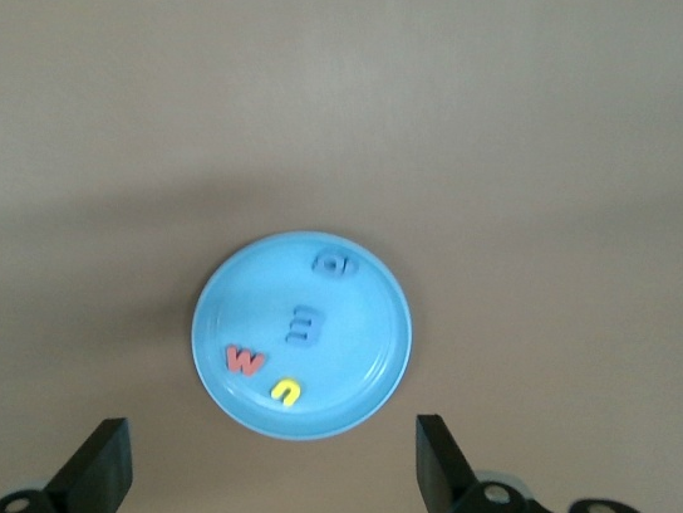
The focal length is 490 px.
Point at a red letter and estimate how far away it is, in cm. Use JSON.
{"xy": [241, 360], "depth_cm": 45.2}
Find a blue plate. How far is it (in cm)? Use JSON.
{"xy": [301, 328], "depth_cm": 45.1}
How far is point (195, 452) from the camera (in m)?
0.48
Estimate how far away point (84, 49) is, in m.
0.40
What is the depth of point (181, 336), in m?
0.45
